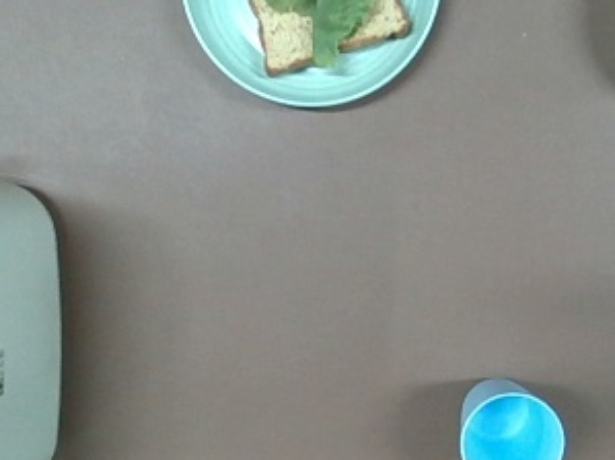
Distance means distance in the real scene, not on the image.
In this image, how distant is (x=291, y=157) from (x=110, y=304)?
195 millimetres

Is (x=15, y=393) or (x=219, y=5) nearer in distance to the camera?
(x=15, y=393)

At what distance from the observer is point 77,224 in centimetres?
67.5

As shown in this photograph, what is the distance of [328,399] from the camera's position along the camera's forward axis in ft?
2.181

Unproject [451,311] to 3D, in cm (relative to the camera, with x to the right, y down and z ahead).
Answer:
(11.9, 6.7, 65.0)

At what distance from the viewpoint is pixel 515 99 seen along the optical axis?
0.635 meters

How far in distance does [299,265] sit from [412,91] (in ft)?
0.553

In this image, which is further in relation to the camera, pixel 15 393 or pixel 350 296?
pixel 350 296

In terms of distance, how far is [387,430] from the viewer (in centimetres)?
66.1

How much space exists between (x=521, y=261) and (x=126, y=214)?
1.069ft

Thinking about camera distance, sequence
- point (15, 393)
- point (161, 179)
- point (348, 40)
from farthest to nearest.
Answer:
point (161, 179) → point (348, 40) → point (15, 393)

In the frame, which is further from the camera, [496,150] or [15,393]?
[496,150]

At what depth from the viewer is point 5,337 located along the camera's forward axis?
1.859 feet

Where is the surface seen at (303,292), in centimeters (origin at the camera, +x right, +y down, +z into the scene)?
(-0.3, 5.2, 66.1)

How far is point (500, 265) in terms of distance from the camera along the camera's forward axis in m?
0.644

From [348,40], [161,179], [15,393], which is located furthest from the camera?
[161,179]

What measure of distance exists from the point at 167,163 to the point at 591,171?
1.128ft

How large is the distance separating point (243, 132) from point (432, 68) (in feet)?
0.526

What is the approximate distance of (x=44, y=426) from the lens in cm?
63.8

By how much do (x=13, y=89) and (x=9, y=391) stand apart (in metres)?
0.249

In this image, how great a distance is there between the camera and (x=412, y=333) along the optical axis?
65.4cm

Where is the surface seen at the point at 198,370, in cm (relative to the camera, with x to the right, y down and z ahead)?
(-9.0, 11.9, 67.4)

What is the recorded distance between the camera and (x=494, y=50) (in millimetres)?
634
